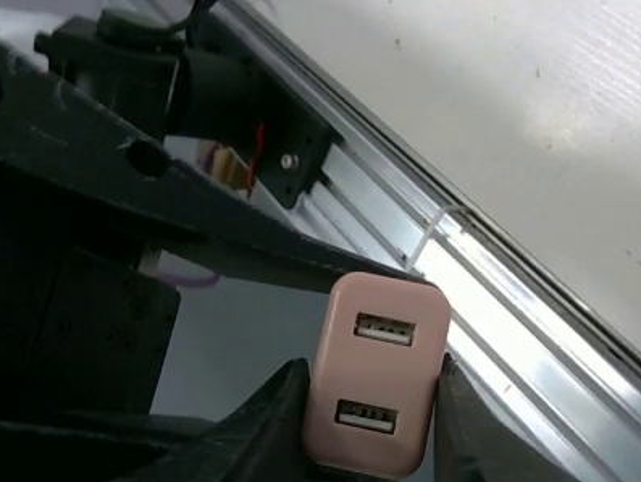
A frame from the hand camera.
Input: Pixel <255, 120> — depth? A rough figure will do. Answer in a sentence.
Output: The camera sees pixel <255, 120> at a depth of 490 mm.
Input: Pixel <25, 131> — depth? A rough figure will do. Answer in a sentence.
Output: The camera sees pixel <25, 131> at a depth of 125 mm.
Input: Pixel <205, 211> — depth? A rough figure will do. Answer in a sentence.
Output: The camera sees pixel <205, 211> at a depth of 145 mm.
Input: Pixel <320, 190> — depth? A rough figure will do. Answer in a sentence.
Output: The camera sees pixel <320, 190> at a depth of 456 mm.
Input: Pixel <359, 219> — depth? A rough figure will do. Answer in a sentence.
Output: The camera sees pixel <359, 219> at a depth of 427 mm.
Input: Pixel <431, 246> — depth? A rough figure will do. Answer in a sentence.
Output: The camera sees pixel <431, 246> at a depth of 379 mm.
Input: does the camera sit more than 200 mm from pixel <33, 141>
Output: No.
